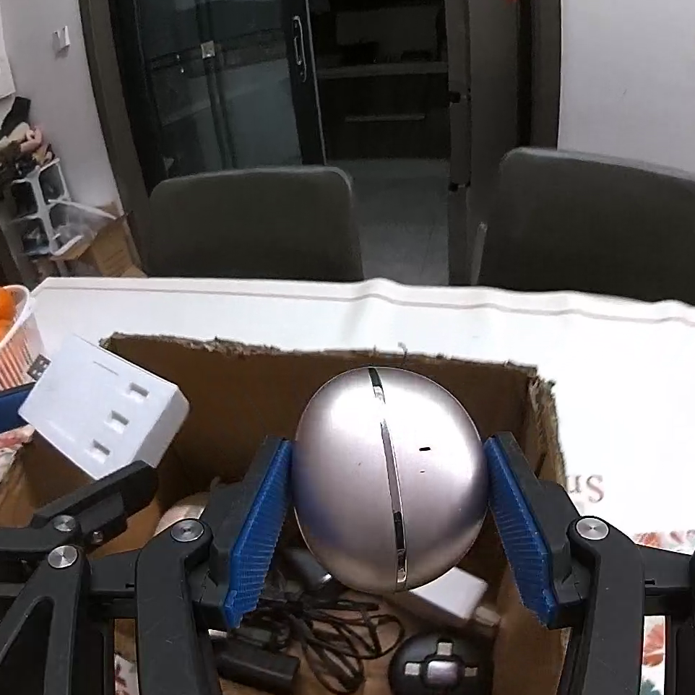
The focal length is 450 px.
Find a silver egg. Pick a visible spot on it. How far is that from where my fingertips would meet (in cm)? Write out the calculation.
Where the fingertips would meet: pixel (390, 452), depth ≈ 12.9 cm
Silver egg: pixel (389, 475), depth ≈ 9.8 cm
Forward = object depth − fingertip depth = 9.8 − 12.9 = -3.1 cm
Right of the fingertips ≈ 0.0 cm
Down from the fingertips ≈ -0.3 cm
Distance = √(forward² + right² + down²) = √((-3.1)² + 0.0² + (-0.3)²) = 3.1 cm
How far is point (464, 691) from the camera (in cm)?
16.3
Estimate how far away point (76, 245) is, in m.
1.38
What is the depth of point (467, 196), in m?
1.50
